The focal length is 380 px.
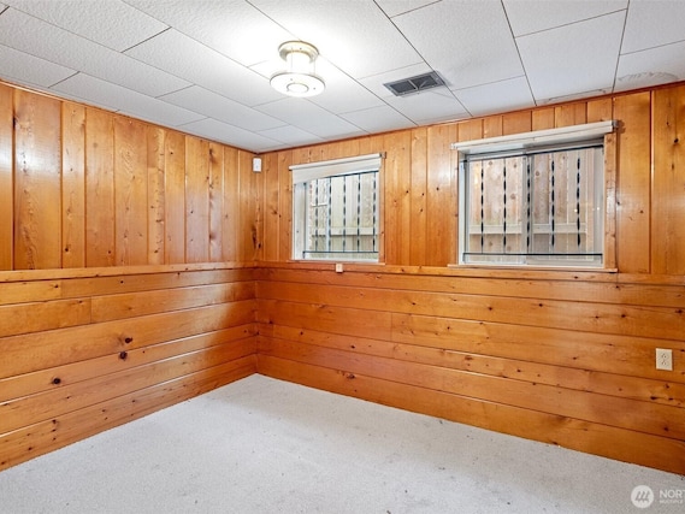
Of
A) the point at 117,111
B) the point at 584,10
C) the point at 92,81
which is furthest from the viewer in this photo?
the point at 117,111

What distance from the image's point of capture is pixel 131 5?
1.55 metres

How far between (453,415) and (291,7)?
273cm

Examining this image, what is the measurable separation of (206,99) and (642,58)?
2469mm

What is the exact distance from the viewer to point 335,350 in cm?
342

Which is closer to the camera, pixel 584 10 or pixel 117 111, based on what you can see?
pixel 584 10

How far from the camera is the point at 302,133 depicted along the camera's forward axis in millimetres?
3243

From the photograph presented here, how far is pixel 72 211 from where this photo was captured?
2.59 metres

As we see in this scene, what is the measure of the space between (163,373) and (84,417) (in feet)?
1.88

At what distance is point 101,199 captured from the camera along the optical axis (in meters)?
2.73

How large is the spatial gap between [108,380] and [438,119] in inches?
119

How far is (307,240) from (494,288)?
1857mm

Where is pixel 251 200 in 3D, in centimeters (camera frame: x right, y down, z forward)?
(-92, -57, 389)

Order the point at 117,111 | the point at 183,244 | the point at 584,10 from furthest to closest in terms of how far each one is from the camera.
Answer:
1. the point at 183,244
2. the point at 117,111
3. the point at 584,10

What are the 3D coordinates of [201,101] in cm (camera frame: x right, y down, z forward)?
(-92, -102, 255)

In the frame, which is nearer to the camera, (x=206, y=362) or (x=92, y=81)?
(x=92, y=81)

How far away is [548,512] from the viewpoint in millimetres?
1848

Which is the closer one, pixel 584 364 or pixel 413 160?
pixel 584 364

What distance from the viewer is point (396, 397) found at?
308 centimetres

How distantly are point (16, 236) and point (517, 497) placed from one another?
319 cm

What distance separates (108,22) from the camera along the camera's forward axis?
167cm

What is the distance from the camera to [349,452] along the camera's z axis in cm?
242

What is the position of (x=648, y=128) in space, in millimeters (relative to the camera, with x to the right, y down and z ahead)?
(1819, -766, 2205)
